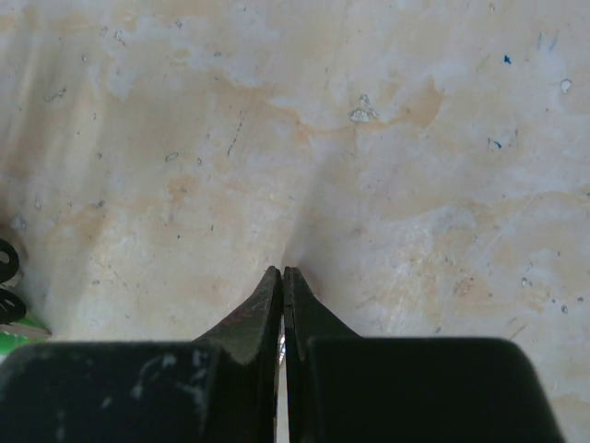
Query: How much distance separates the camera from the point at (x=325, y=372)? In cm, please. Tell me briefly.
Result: 3.4 centimeters, roughly.
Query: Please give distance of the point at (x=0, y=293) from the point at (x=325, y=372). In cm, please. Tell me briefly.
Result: Around 19.4 centimeters.
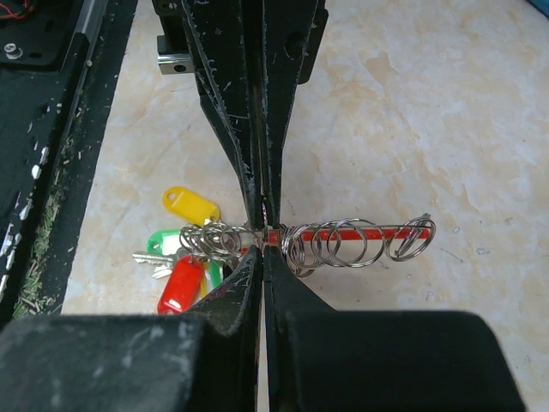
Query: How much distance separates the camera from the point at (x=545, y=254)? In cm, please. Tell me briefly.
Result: 26.1 centimeters, roughly.
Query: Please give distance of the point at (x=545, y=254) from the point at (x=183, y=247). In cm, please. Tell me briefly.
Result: Around 28.0 centimeters.
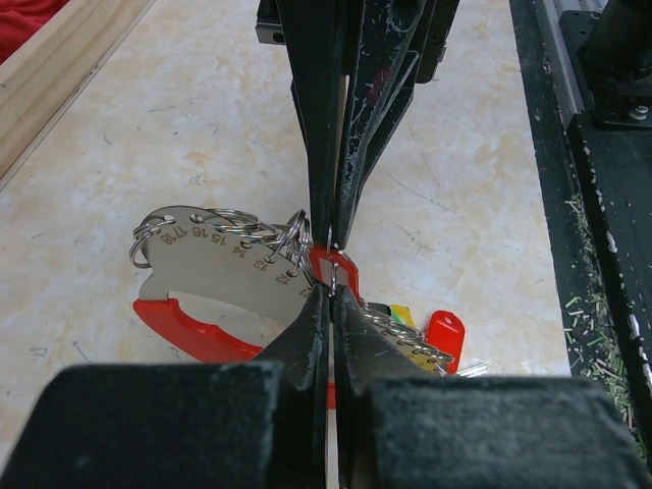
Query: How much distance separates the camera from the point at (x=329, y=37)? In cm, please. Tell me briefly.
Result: 11.0 centimeters, roughly.
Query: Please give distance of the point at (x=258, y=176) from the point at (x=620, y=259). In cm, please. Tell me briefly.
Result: Around 26.8 centimeters.
